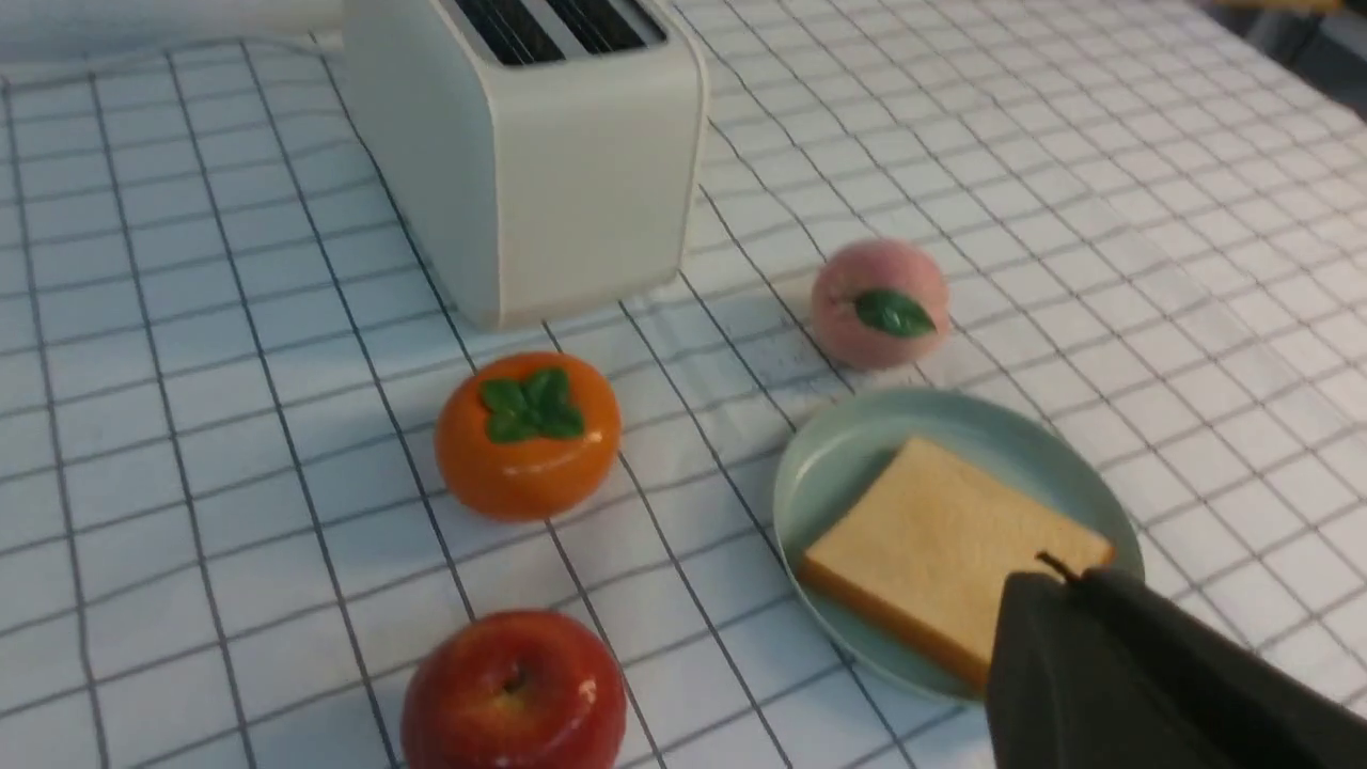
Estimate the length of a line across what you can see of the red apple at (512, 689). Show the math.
True size: about 7.6 cm
Edge pixels: (407, 689), (624, 689)
Apparent size = 624 - 407 = 217 px
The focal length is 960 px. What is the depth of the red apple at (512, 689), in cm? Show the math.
Distance = focal length * true size / apparent size = 960 * 7.6 / 217 = 33.6 cm
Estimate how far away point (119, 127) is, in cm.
59.3
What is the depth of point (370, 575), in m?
0.42
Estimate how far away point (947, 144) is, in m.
0.71
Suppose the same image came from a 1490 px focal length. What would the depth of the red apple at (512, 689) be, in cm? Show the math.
Distance = focal length * true size / apparent size = 1490 * 7.6 / 217 = 52.2 cm
